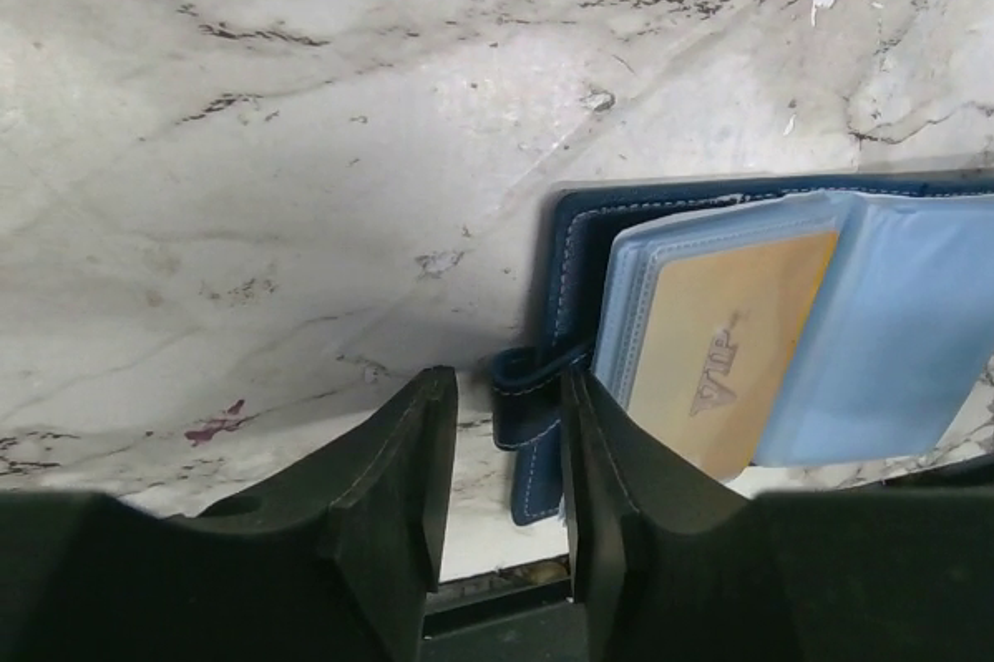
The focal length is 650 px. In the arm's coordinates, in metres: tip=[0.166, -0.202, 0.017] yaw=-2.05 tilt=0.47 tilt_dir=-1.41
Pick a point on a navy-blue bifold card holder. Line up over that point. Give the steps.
Navy-blue bifold card holder: at (588, 219)
Spot straight below the gripper: (507, 384)
Offset right in the image ≈ 0.019 m
Offset up in the image ≈ 0.038 m
Image right, in the arm's axes = (cos(yaw), sin(yaw)) = (cos(-2.05), sin(-2.05)) = (-0.461, -0.887)
Image up, in the arm's axes = (-sin(yaw), cos(yaw)) = (0.887, -0.461)
Move = offset right × image right + offset up × image up = 0.019 × (-0.461, -0.887) + 0.038 × (0.887, -0.461) = (0.025, -0.034) m
Goal = tip + move = (0.166, -0.202) + (0.025, -0.034) = (0.191, -0.236) m
Length of the move = √(0.025² + (-0.034)²) = 0.042 m
Lined up before the move (within 0.02 m)? 0.042 ≥ 0.02, so no
